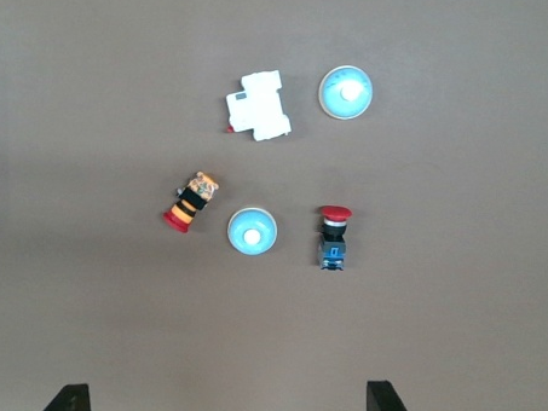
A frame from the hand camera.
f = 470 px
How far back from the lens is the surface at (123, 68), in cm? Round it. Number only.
58
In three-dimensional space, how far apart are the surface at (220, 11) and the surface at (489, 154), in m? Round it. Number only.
0.38
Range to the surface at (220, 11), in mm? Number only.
569
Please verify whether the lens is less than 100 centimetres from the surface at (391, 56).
Yes.
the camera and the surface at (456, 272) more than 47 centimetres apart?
Yes.
